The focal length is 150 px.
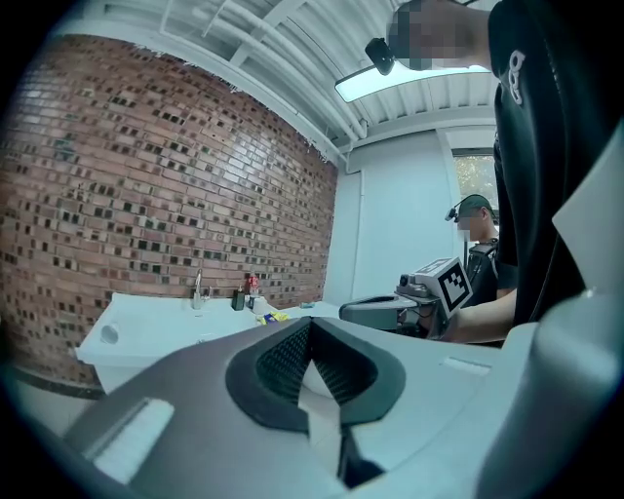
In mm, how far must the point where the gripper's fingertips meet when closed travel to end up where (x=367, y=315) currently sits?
101

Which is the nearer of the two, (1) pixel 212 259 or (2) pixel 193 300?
(2) pixel 193 300

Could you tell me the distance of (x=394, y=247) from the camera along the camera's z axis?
1.351 metres

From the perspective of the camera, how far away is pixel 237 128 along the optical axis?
87.7 cm

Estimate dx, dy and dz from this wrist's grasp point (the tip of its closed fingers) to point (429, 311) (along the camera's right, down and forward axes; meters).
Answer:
(0.150, 0.035, 0.050)

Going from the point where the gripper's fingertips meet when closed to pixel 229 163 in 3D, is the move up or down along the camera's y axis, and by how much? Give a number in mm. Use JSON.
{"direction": "up", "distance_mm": 643}

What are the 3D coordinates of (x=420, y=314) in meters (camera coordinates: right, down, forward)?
(0.147, 0.093, 0.164)

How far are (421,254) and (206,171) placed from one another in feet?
6.017

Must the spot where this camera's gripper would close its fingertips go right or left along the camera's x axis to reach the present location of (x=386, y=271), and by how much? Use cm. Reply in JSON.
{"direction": "right", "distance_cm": 72.2}

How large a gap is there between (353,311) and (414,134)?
2.147 metres

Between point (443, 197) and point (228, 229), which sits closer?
point (228, 229)

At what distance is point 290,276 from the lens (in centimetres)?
137.2

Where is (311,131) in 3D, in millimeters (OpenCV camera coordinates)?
(-14, -1280, 1389)

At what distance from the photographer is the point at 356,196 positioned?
1722mm

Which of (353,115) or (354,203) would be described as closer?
(353,115)

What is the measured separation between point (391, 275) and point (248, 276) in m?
1.287

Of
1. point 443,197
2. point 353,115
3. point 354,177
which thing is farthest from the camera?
point 354,177

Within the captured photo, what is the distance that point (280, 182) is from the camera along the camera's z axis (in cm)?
123.2

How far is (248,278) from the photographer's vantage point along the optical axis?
1048 mm

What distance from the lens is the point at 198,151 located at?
2.327ft

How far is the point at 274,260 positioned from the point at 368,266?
3.106 ft

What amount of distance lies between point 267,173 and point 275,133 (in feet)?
1.465

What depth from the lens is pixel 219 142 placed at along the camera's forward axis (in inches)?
31.64

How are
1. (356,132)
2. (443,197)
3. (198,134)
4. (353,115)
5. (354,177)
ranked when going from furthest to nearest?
(354,177) → (356,132) → (353,115) → (443,197) → (198,134)

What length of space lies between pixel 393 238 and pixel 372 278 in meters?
0.456

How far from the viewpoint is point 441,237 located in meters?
1.088

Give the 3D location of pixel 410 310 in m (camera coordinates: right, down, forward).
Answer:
(0.130, 0.085, 0.165)
